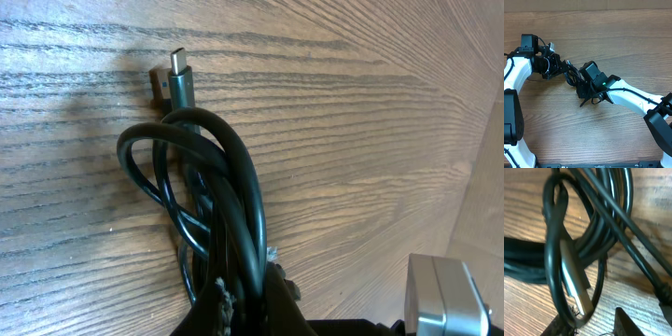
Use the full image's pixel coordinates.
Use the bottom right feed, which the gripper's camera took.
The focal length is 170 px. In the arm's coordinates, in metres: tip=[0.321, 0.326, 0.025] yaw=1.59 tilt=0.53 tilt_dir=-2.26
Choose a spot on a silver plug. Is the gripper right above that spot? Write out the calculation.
Silver plug: at (578, 288)
Going straight down, the gripper lands at: (614, 296)
Error right in the image ≈ 0.005 m, ignoring height (the point only appears left of the landing spot because of the viewpoint)
Error up in the image ≈ 0.024 m
Image right, in the arm's axes = (cos(yaw), sin(yaw)) = (cos(1.59), sin(1.59)) = (-0.019, 1.000)
Image up, in the arm's axes = (-sin(yaw), cos(yaw)) = (-1.000, -0.019)
Move = error right · image right + error up · image up = 0.005 · (-0.019, 1.000) + 0.024 · (-1.000, -0.019) = (-0.024, 0.005) m
New position = tip + move = (0.321, 0.326) + (-0.024, 0.005) = (0.297, 0.331) m
Distance to move = √((-0.024)² + 0.005²) = 0.025 m
Lined up (within 0.02 m)? 0.025 ≥ 0.02, so no
